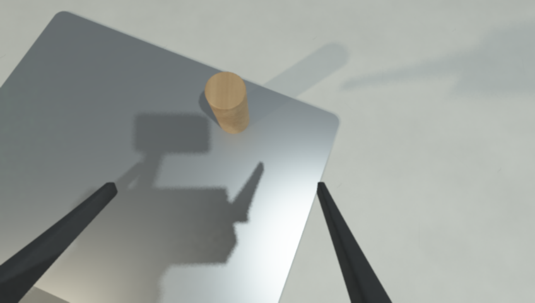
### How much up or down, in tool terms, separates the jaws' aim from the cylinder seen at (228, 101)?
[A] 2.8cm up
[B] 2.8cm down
[A]

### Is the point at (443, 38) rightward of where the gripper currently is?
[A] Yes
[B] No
[A]

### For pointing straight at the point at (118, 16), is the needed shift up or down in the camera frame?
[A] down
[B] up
[B]

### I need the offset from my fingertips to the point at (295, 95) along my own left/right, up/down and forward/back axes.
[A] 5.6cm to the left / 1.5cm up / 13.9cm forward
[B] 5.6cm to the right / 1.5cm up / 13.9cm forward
[B]

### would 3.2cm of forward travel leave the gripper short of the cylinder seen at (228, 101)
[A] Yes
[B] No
[A]

